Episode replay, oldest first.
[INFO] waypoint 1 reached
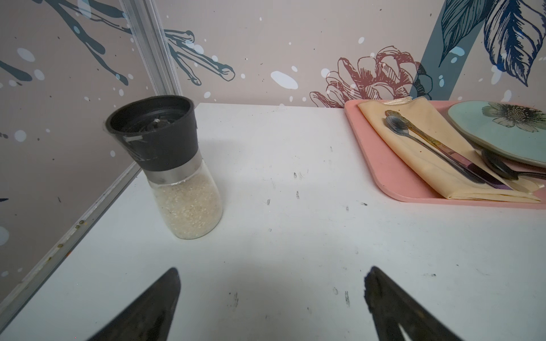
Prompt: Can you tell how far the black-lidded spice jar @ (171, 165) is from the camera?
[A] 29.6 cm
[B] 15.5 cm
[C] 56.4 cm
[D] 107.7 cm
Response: B

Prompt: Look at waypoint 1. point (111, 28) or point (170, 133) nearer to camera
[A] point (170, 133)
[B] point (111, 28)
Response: A

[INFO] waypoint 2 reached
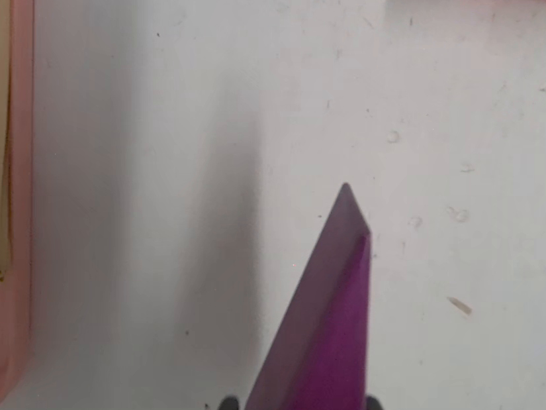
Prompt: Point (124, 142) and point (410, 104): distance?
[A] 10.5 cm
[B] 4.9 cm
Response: A

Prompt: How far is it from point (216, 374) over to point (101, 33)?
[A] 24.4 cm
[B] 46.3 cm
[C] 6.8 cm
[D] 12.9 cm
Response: D

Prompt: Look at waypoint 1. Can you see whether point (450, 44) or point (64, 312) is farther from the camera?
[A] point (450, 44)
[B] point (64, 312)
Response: A

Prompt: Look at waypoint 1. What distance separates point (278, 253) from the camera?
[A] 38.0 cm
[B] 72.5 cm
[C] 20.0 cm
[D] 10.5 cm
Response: C

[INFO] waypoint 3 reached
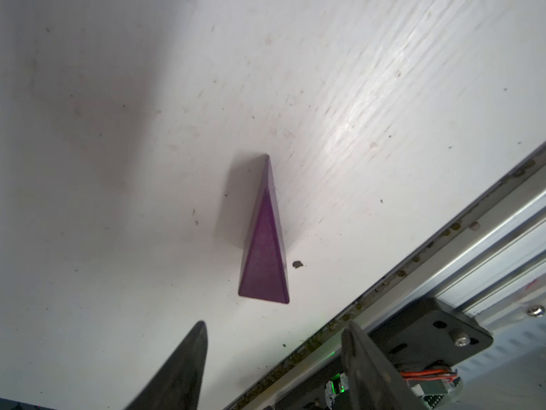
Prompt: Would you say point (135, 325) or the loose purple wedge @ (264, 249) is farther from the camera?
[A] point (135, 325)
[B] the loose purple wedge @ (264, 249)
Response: A

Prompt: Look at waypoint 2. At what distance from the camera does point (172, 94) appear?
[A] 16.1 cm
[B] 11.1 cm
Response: A

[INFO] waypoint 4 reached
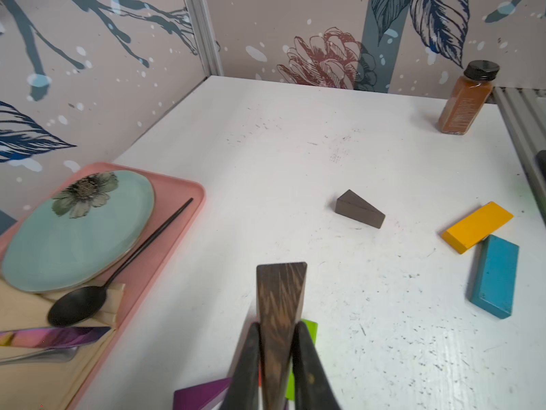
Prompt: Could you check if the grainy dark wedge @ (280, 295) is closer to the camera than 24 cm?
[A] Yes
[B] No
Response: A

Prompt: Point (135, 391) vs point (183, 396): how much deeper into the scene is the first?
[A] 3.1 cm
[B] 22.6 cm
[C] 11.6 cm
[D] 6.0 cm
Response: A

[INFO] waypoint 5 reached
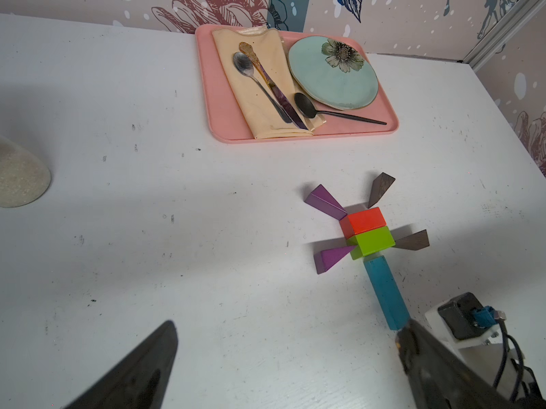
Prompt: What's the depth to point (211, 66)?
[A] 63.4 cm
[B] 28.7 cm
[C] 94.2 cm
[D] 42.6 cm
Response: D

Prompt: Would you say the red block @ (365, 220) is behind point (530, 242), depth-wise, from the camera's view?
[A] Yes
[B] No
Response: B

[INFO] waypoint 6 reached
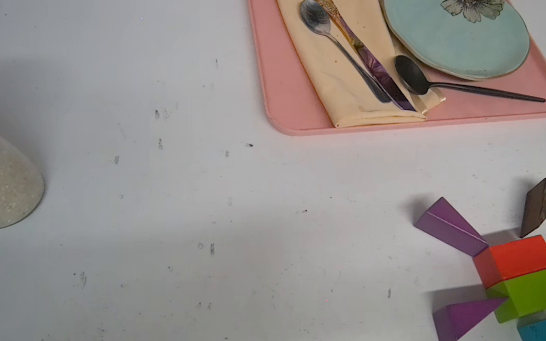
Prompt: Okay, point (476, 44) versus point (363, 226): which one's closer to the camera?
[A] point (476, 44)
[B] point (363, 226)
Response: B

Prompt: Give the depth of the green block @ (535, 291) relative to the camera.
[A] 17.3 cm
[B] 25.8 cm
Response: B

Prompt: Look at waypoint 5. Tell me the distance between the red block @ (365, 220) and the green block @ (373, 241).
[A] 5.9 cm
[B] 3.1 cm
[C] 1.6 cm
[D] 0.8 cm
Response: B

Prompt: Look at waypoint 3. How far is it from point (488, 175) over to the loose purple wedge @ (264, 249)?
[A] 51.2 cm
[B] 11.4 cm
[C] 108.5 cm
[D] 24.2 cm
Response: B

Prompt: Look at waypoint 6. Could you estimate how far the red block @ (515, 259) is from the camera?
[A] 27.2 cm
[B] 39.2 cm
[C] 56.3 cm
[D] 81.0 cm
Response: A

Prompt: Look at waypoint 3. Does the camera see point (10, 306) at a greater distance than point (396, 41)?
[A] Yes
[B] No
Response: A

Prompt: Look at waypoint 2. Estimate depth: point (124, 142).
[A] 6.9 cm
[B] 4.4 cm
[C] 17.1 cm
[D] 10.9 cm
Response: C

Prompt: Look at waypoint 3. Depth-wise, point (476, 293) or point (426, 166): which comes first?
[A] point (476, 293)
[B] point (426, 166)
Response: B

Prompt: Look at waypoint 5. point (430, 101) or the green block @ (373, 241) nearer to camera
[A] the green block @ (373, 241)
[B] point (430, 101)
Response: A

